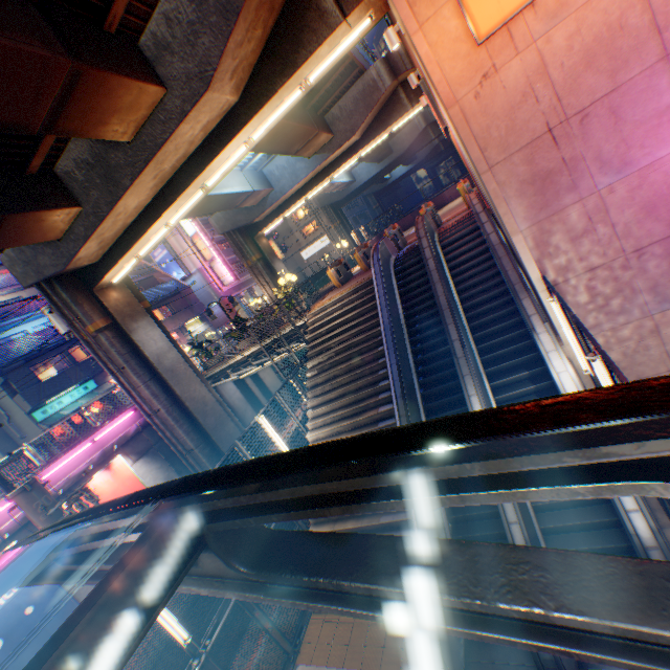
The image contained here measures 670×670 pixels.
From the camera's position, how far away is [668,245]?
265 inches

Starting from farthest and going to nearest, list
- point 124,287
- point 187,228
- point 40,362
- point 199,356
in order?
point 187,228 > point 40,362 > point 199,356 > point 124,287

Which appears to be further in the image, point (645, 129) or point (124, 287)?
point (124, 287)

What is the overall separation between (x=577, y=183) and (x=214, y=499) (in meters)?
8.43

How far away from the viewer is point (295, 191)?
2416 cm

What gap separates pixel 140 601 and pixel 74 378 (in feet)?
93.7

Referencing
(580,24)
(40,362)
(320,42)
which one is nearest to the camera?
(580,24)

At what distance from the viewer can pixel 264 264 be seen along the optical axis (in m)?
27.4

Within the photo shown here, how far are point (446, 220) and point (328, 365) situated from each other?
9303mm

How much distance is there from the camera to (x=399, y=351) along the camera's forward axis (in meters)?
10.5

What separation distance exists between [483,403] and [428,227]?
24.4 feet

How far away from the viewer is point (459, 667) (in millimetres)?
6289

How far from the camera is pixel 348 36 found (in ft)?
29.3

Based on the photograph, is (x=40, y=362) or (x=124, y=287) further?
(x=40, y=362)

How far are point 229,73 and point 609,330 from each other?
11.4 meters

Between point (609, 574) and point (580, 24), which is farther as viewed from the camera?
point (580, 24)

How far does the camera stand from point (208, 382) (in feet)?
61.0

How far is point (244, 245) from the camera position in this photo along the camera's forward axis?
26719 millimetres

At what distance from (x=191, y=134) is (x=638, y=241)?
11634mm

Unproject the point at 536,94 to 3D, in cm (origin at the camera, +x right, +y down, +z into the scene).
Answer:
(385, -459, 641)

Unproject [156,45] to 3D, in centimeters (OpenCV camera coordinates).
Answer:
(-457, -741, 857)

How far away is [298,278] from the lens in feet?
227

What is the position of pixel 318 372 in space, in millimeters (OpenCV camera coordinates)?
(-646, 1479, 13328)
